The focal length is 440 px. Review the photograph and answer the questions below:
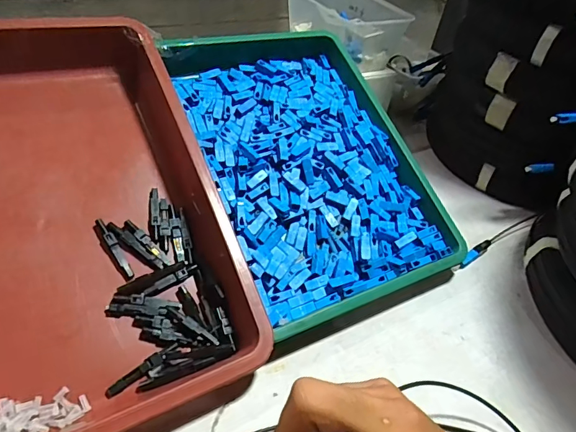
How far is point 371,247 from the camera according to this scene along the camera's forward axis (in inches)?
16.68

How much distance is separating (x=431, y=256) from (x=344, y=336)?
12.5 cm

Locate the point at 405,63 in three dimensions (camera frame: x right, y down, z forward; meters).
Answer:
(0.204, -0.265, 0.754)

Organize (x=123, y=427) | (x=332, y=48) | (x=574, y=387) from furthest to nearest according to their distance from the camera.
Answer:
(x=332, y=48) → (x=574, y=387) → (x=123, y=427)

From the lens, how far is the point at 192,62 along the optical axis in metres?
0.490

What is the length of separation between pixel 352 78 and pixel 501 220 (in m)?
0.245

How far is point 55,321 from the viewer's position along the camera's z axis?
32.9 centimetres

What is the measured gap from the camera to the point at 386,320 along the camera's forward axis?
0.402 metres

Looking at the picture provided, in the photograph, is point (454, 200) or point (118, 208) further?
point (454, 200)

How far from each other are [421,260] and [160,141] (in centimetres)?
27.8

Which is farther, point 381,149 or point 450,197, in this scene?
point 450,197

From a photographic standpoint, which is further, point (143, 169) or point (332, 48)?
point (332, 48)

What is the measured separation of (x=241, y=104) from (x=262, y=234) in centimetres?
15.0

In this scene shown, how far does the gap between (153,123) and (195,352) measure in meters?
0.226

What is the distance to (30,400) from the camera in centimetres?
30.0

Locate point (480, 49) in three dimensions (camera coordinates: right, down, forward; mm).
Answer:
(224, -194, 505)

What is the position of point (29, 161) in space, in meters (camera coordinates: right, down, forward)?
(-0.225, -0.048, 0.378)

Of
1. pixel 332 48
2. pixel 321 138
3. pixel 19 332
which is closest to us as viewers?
pixel 19 332

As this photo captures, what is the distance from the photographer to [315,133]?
1.546 ft

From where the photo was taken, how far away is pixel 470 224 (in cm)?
52.0

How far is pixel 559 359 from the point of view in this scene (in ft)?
1.257

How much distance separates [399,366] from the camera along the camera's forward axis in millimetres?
366

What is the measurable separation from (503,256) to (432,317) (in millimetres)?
128
